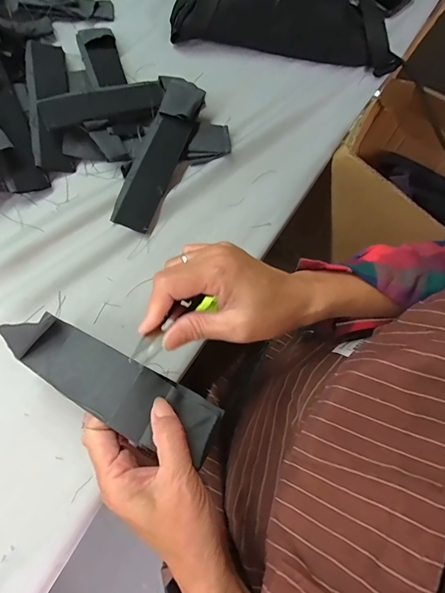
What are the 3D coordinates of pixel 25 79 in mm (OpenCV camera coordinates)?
(-245, -269, 421)

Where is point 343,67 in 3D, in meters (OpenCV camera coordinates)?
(0.170, -0.325, 0.514)

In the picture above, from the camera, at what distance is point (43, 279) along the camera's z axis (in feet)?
1.206

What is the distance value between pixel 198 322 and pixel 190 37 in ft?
1.432

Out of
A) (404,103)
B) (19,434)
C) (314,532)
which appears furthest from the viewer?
(404,103)

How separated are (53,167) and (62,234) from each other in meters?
0.084

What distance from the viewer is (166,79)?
0.440 metres

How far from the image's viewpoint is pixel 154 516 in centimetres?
22.8

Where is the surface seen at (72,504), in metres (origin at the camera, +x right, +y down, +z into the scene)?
(-0.128, 0.177, 0.314)

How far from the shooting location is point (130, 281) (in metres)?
0.383

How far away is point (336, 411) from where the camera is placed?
241mm

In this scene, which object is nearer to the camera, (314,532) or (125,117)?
(314,532)

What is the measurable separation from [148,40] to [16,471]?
0.545 meters

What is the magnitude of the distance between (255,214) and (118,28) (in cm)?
34.2

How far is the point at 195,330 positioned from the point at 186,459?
0.082 meters

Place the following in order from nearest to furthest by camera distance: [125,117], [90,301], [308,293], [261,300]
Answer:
1. [261,300]
2. [308,293]
3. [90,301]
4. [125,117]

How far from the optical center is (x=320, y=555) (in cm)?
20.0

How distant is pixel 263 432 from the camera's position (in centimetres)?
35.4

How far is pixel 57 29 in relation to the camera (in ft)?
1.540

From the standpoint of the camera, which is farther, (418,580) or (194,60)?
(194,60)

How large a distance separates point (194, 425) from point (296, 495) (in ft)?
0.254

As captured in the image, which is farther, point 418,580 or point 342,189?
point 342,189

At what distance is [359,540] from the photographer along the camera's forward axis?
19.5cm
